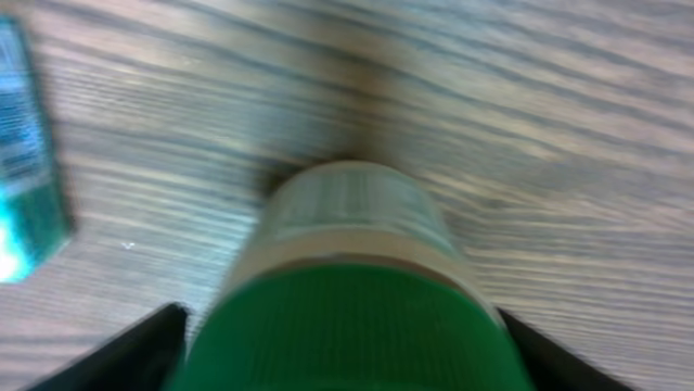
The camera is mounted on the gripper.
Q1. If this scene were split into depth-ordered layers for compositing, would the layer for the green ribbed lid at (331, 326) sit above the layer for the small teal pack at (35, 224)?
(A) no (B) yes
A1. B

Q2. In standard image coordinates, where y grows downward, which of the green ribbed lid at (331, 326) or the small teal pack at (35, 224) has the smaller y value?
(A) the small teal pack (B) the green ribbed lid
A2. A

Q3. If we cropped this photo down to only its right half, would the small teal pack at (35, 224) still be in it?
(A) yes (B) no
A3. B

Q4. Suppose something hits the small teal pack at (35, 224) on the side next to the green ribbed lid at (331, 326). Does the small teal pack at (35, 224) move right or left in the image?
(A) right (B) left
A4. B

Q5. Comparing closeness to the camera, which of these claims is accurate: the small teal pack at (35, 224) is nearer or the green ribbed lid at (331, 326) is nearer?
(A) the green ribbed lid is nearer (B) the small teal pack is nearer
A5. A

